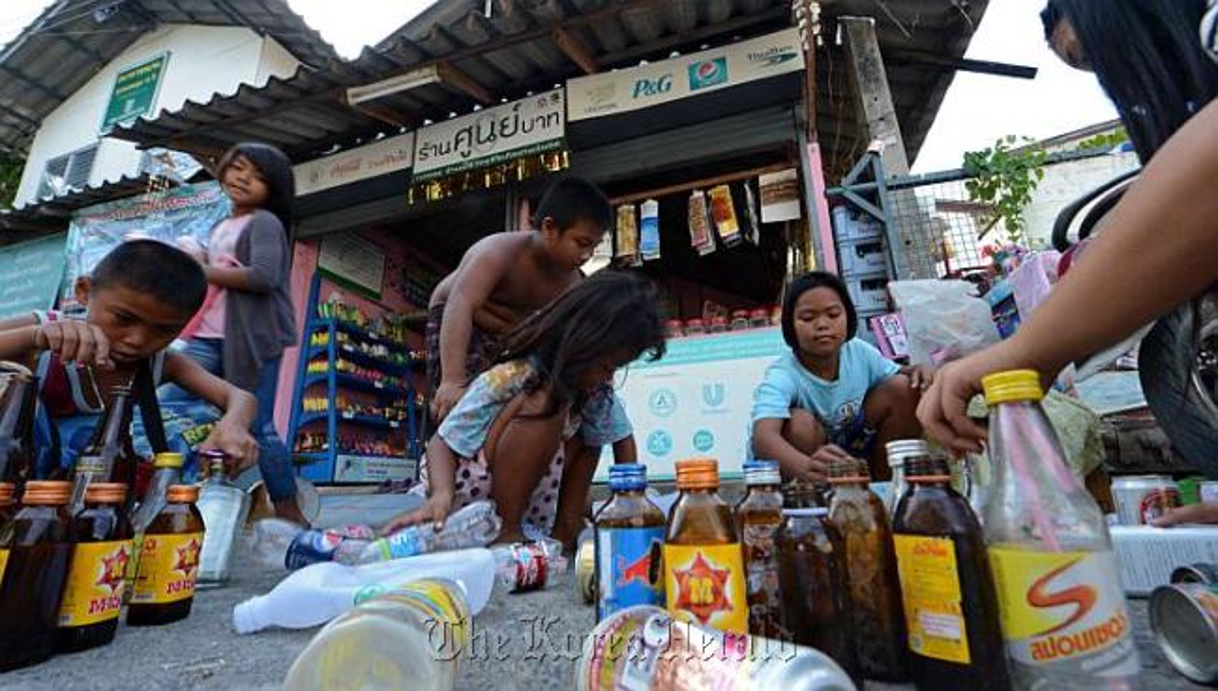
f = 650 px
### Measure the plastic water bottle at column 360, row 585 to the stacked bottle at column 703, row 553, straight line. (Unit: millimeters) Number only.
357

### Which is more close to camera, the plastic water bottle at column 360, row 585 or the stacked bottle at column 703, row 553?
stacked bottle

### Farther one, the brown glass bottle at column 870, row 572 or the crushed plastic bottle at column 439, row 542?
crushed plastic bottle

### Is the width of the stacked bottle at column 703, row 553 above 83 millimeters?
No

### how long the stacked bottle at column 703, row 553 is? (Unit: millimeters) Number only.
116

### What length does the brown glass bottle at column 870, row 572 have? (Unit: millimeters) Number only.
158

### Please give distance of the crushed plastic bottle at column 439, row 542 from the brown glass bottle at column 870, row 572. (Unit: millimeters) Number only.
519

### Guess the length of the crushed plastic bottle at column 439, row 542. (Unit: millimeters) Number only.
207

